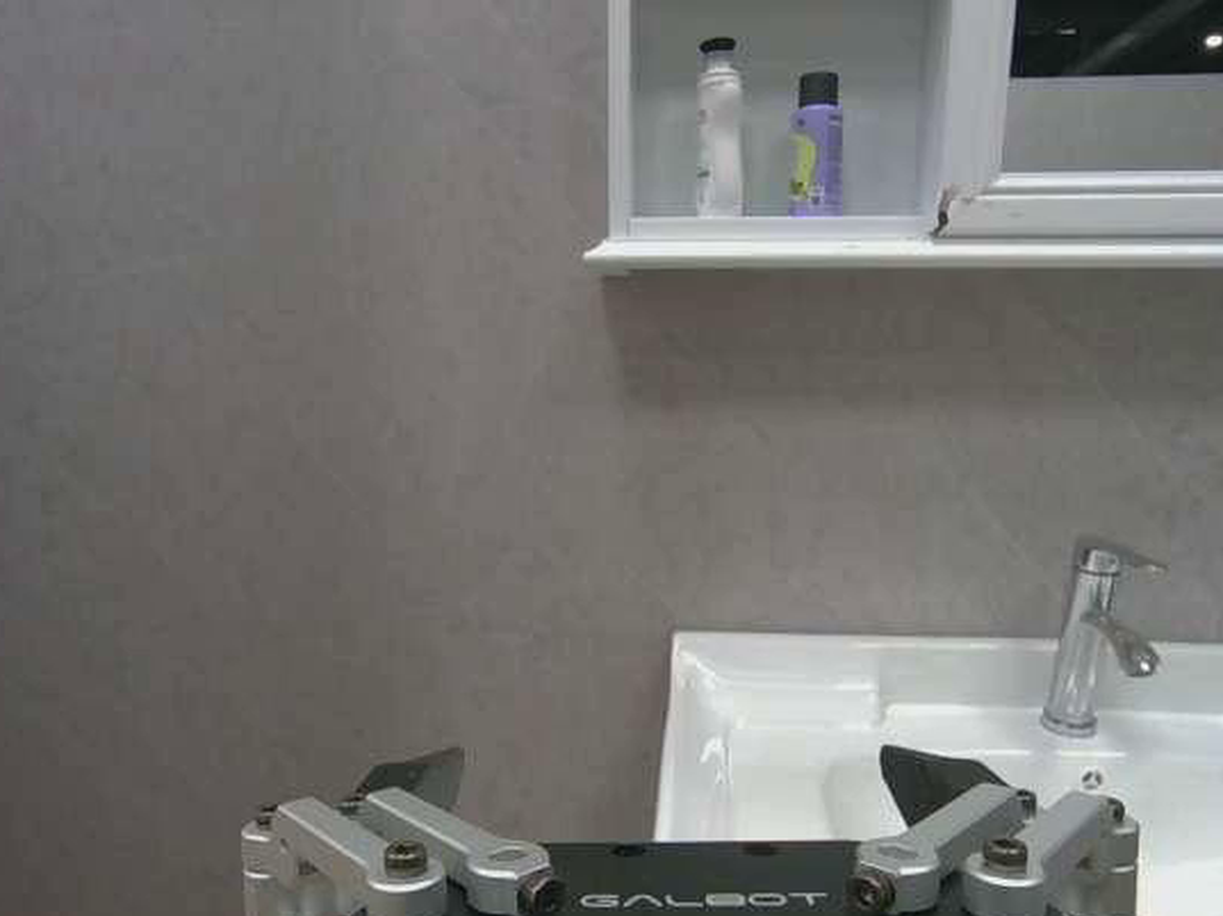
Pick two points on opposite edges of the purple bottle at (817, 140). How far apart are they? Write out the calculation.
Physical size ≈ 11.9 cm
Edges: (816, 215), (819, 74)
Size in pixels = √((819 − 816)² + (215 − 74)²) = 141 px
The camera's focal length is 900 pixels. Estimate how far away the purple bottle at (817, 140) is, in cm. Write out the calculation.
Distance = focal length × physical size ÷ size in pixels = 900 × 11.9 ÷ 141 = 76.0 cm
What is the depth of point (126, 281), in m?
0.92
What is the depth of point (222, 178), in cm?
89.1
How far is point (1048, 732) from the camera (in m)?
0.88
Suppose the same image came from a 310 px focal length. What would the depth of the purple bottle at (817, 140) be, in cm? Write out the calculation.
Distance = focal length × physical size ÷ size in pixels = 310 × 11.9 ÷ 141 = 26.2 cm
